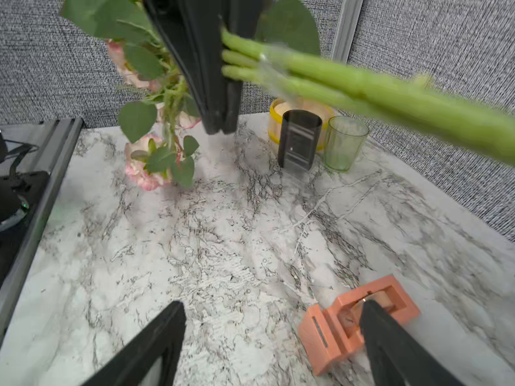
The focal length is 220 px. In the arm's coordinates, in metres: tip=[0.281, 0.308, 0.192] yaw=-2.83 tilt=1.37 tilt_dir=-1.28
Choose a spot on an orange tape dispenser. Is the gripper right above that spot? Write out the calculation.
Orange tape dispenser: at (328, 332)
Where the gripper would land: below the image
Offset right in the image ≈ 0.062 m
Offset up in the image ≈ 0.043 m
Image right, in the arm's axes = (cos(yaw), sin(yaw)) = (cos(-2.83), sin(-2.83)) = (-0.952, -0.307)
Image up, in the arm's axes = (-sin(yaw), cos(yaw)) = (0.307, -0.952)
Move = offset right × image right + offset up × image up = 0.062 × (-0.952, -0.307) + 0.043 × (0.307, -0.952) = (-0.046, -0.060) m
New position = tip + move = (0.281, 0.308) + (-0.046, -0.060) = (0.235, 0.248) m
Distance to move = √((-0.046)² + (-0.060)²) = 0.076 m
Lined up (within 0.02 m)? 0.076 ≥ 0.02, so no
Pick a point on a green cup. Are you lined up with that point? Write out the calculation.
Green cup: at (344, 143)
Where the gripper would land: below the image
Offset right in the image ≈ 0.148 m
Offset up in the image ≈ 0.365 m
Image right, in the arm's axes = (cos(yaw), sin(yaw)) = (cos(-2.83), sin(-2.83)) = (-0.952, -0.307)
Image up, in the arm's axes = (-sin(yaw), cos(yaw)) = (0.307, -0.952)
Move = offset right × image right + offset up × image up = 0.148 × (-0.952, -0.307) + 0.365 × (0.307, -0.952) = (-0.029, -0.393) m
New position = tip + move = (0.281, 0.308) + (-0.029, -0.393) = (0.252, -0.085) m
Distance to move = √((-0.029)² + (-0.393)²) = 0.394 m
Lined up (within 0.02 m)? 0.394 ≥ 0.02, so no
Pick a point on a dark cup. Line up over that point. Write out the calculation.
Dark cup: at (300, 143)
Where the gripper would land: below the image
Offset right in the image ≈ 0.056 m
Offset up in the image ≈ 0.354 m
Image right, in the arm's axes = (cos(yaw), sin(yaw)) = (cos(-2.83), sin(-2.83)) = (-0.952, -0.307)
Image up, in the arm's axes = (-sin(yaw), cos(yaw)) = (0.307, -0.952)
Move = offset right × image right + offset up × image up = 0.056 × (-0.952, -0.307) + 0.354 × (0.307, -0.952) = (0.055, -0.354) m
New position = tip + move = (0.281, 0.308) + (0.055, -0.354) = (0.336, -0.046) m
Distance to move = √(0.055² + (-0.354)²) = 0.358 m
Lined up already (within 0.02 m)? 0.358 ≥ 0.02, so no
